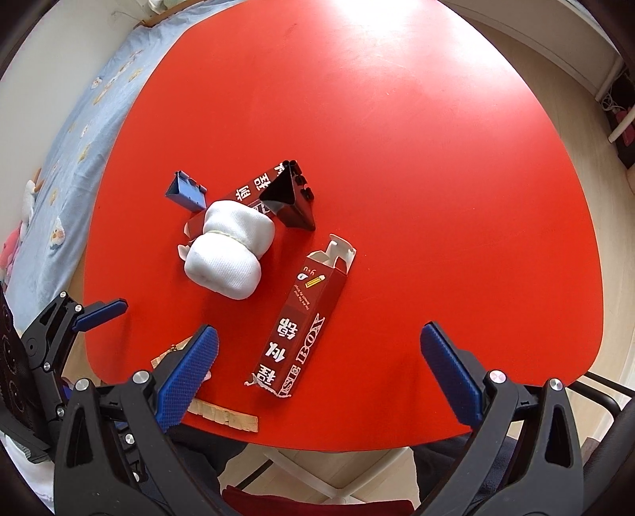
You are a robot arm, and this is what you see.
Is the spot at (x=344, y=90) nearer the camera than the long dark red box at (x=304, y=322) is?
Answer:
No.
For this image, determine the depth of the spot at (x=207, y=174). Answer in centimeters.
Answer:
17.4
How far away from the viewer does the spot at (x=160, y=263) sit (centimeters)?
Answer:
16.6
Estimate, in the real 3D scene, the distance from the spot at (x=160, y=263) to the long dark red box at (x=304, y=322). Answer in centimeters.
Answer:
13.1
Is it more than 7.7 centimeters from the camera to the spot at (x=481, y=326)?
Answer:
Yes.
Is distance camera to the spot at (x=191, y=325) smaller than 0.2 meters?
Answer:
Yes.
